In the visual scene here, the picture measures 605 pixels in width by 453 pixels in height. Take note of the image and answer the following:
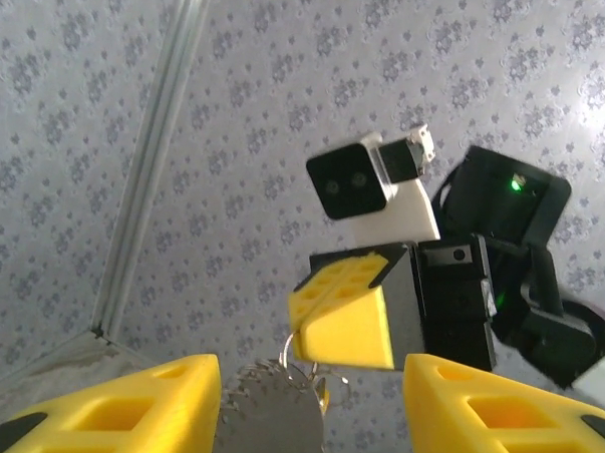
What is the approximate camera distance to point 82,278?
74.2cm

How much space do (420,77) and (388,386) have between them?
54.7 centimetres

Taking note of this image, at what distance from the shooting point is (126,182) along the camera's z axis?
747 mm

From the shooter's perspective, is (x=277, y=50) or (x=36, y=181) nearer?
(x=36, y=181)

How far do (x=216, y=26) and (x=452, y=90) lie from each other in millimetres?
411

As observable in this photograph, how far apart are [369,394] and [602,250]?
46.4 centimetres

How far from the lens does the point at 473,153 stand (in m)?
0.263

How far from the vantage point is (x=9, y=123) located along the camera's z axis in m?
0.482

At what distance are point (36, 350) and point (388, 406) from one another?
65.6cm

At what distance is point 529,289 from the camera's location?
264mm

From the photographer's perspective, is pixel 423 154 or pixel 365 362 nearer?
pixel 365 362

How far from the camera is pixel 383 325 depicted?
0.529 feet

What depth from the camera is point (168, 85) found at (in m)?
0.699

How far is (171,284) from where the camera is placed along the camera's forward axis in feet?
2.660

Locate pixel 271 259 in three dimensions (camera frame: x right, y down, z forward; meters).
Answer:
(-0.058, 0.061, 0.742)

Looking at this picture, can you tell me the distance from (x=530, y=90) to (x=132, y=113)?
0.640m

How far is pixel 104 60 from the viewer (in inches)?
22.66

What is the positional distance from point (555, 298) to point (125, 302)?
32.10 inches

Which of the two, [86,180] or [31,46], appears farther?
[86,180]

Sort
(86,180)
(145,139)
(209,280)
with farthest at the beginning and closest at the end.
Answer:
(209,280) > (145,139) > (86,180)

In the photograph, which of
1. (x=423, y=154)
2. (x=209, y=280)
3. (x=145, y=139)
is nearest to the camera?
(x=423, y=154)

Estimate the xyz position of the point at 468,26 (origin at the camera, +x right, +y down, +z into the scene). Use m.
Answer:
(0.246, -0.298, 0.579)

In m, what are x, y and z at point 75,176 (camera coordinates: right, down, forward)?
(-0.357, -0.078, 0.619)
